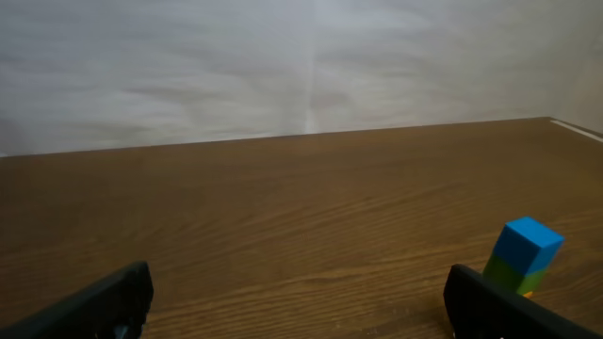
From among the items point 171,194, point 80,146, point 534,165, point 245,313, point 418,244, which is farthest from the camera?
point 534,165

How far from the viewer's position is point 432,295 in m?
0.32

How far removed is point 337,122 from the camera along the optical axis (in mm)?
706

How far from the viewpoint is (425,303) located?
30.9 centimetres

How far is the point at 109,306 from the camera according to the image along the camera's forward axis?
7.9cm

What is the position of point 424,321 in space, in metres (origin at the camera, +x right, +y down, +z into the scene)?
(0.125, 0.146, 0.292)

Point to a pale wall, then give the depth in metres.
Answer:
(301, 65), 0.614 metres

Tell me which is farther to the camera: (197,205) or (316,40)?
(316,40)

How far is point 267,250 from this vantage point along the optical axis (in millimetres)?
365

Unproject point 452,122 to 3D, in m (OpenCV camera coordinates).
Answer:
(0.425, -0.127, 0.816)

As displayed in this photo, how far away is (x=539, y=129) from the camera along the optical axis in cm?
82.1

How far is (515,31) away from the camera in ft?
2.39

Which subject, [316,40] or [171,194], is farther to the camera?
[316,40]

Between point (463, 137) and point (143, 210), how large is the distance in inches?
27.56

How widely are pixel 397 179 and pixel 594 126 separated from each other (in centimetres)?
101.4

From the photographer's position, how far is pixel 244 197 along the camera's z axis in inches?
18.12

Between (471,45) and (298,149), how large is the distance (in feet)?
1.60

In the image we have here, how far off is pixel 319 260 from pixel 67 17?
520 millimetres
